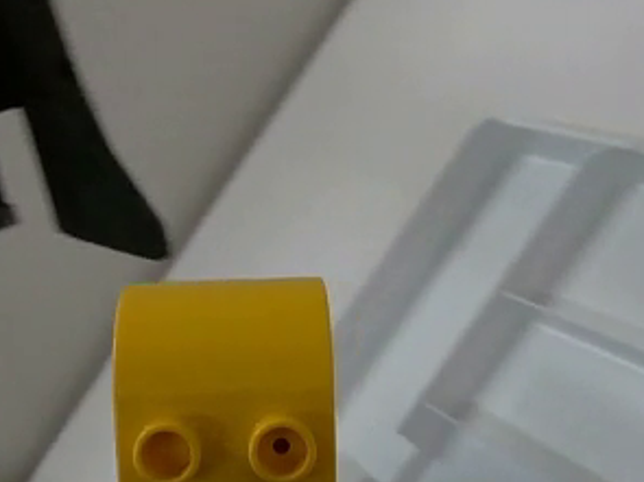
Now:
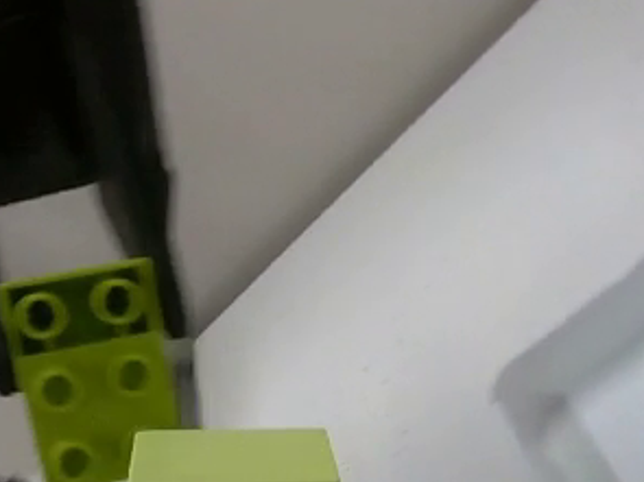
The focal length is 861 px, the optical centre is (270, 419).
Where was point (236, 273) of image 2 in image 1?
[45, 433]
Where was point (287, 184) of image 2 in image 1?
[73, 351]
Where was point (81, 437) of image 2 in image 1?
moved
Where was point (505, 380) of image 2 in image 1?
hidden
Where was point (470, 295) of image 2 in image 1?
hidden
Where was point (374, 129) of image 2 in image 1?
hidden
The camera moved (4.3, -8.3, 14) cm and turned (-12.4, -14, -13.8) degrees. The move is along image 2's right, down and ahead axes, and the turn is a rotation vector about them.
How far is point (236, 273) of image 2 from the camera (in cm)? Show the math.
Same point in image 1: (45, 433)
Lens distortion: small
Corrected for the turn = (45, 433) rotated by (12.4, 14, 13.8) degrees = (282, 219)
Shift in y = 219 - 273 = -54 px
Pixels from centre = 219 - 419 = -200 px
Depth = (focal length * move down - pixels from centre * move ahead) / shift = (861 * (-8.3) - (-200) * 14) / (-54) = (-7146.3 - (-2800)) / (-54) = -4346.3 / (-54) = 80.5 cm
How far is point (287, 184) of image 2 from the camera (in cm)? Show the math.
Same point in image 1: (73, 351)
Lens distortion: small
Corrected for the turn = (73, 351) rotated by (12.4, 14, 13.8) degrees = (327, 141)
Shift in y = 141 - 184 = -43 px
Pixels from centre = 141 - 419 = -278 px
Depth = (focal length * move down - pixels from centre * move ahead) / shift = (861 * (-8.3) - (-278) * 14) / (-43) = (-7146.3 - (-3892)) / (-43) = -3254.3 / (-43) = 75.7 cm
